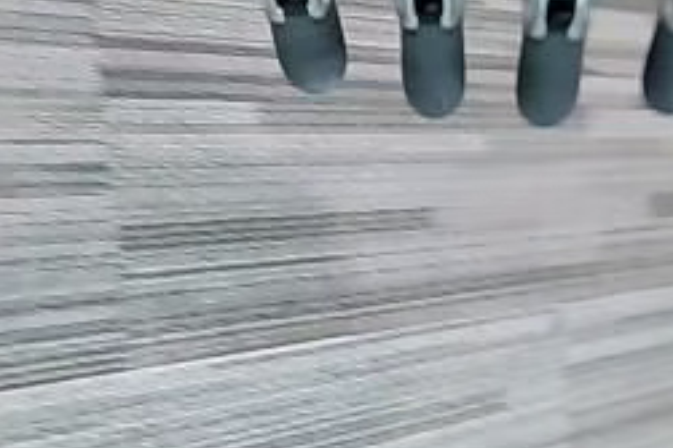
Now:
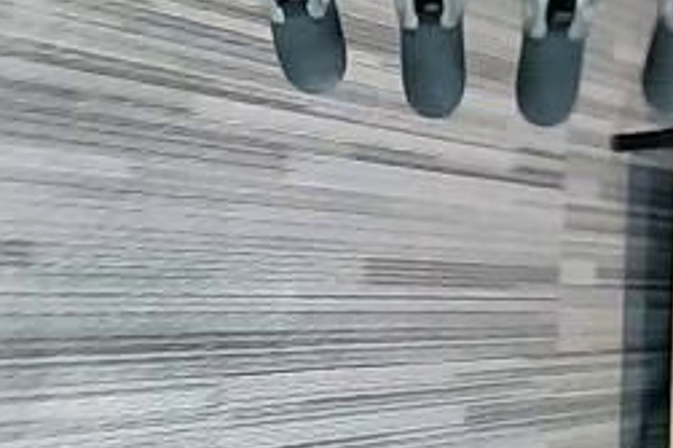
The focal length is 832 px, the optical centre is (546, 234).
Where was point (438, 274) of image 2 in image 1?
out of view
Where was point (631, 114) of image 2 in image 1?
out of view
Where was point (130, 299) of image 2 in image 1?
[515, 237]
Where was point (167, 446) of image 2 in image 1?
[546, 348]
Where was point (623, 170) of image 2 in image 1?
out of view
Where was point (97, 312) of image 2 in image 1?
[498, 249]
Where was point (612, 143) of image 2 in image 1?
out of view
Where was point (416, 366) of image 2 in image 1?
out of view
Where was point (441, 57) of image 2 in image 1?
on the gripper
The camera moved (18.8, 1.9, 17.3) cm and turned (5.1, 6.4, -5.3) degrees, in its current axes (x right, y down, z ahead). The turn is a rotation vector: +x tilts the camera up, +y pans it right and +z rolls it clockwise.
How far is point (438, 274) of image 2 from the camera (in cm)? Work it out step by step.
In image 1: out of view, so can't triangulate
Depth ≈ 83.9 cm
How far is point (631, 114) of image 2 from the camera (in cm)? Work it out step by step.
In image 1: out of view, so can't triangulate
Depth ≈ 104.2 cm
